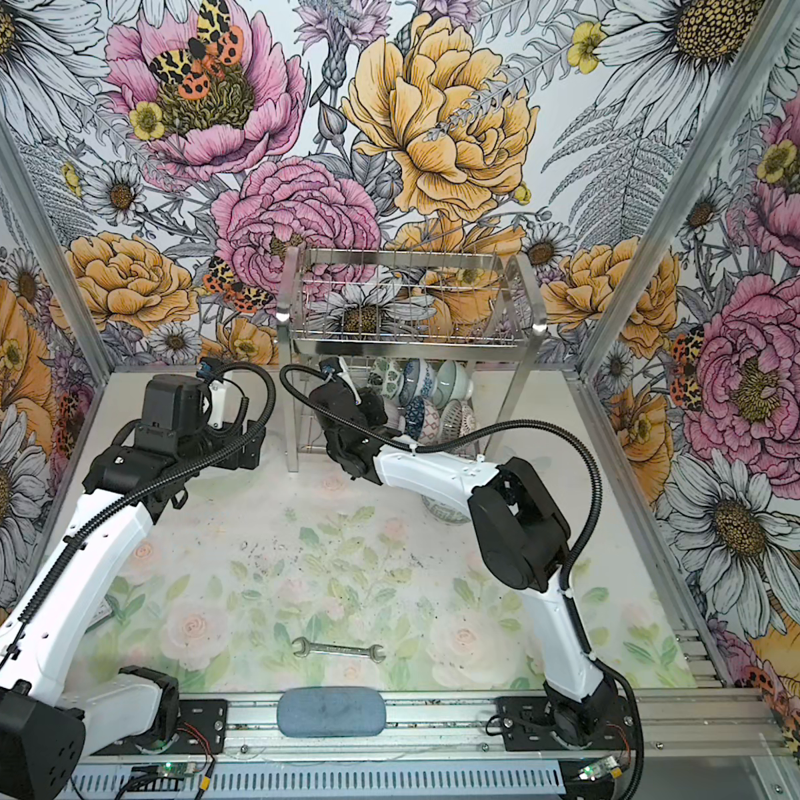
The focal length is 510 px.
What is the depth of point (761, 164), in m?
0.784
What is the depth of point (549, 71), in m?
0.804
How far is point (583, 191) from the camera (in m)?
0.949
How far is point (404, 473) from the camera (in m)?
0.692
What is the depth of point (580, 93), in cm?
82.2
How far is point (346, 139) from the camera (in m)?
0.874
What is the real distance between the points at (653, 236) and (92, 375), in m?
1.243
